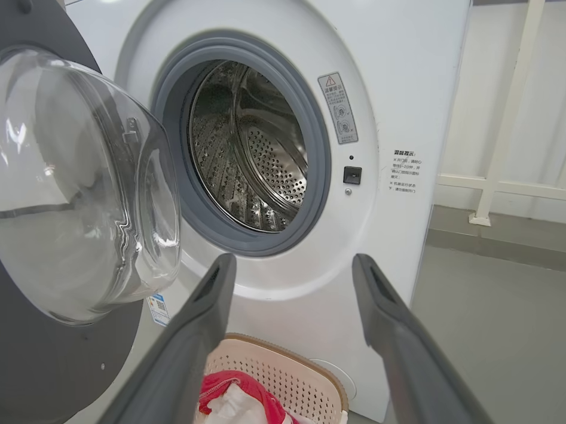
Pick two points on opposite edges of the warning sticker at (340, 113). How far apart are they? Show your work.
Real size ≈ 8.4 cm
Edges: (328, 74), (350, 142)
Apparent size = sqrt((350 - 328)^2 + (142 - 74)^2) = 71 px
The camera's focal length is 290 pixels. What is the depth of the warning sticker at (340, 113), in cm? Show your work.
Distance from the camera = focal length * real size / apparent size = 290 * 8.4 / 71 = 34.3 cm
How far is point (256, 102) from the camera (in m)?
0.726
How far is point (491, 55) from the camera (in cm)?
91.3
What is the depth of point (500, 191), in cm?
100.1
